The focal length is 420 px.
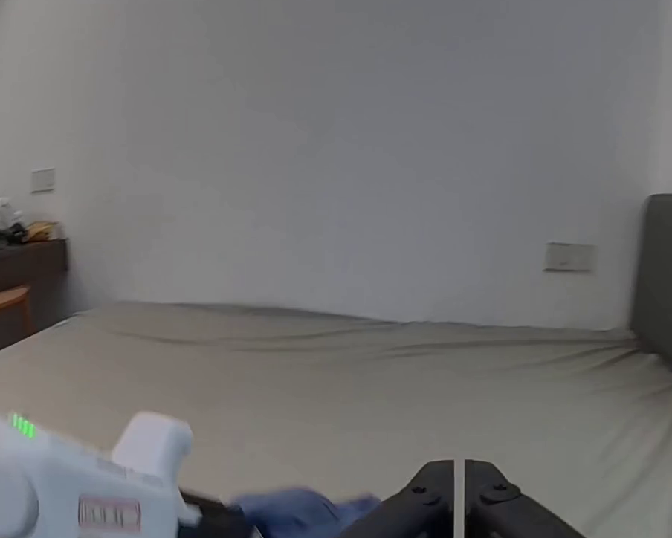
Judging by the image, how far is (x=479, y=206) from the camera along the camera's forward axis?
1287mm

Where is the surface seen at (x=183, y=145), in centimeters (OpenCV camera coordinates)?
(-57.4, -44.3, 148.0)

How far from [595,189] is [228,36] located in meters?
1.396

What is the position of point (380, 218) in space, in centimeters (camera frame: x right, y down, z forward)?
(14.0, -16.3, 136.3)

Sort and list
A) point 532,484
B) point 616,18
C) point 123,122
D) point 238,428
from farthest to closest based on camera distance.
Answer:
point 123,122 > point 616,18 > point 238,428 > point 532,484

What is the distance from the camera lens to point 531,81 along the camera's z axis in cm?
118.2

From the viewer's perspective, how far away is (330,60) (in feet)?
4.333

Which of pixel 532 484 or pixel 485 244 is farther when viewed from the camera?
pixel 485 244

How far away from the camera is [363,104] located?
1319 mm

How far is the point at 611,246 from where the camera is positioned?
3.932 ft

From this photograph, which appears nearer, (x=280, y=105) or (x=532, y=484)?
(x=532, y=484)

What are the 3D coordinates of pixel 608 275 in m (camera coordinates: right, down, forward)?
(0.911, 0.015, 1.216)

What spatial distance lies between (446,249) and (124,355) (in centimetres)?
102.5

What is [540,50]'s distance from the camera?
1.157 meters

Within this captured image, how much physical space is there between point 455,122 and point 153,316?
1.201 meters

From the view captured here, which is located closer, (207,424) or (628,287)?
(207,424)

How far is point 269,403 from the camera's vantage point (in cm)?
85.4

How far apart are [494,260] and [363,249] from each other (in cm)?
43.5

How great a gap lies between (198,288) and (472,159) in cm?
106.9

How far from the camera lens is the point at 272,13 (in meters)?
1.338

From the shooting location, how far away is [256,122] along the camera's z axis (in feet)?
4.617

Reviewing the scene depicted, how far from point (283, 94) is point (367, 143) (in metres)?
0.345

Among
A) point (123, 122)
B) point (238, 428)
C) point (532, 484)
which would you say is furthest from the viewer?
point (123, 122)
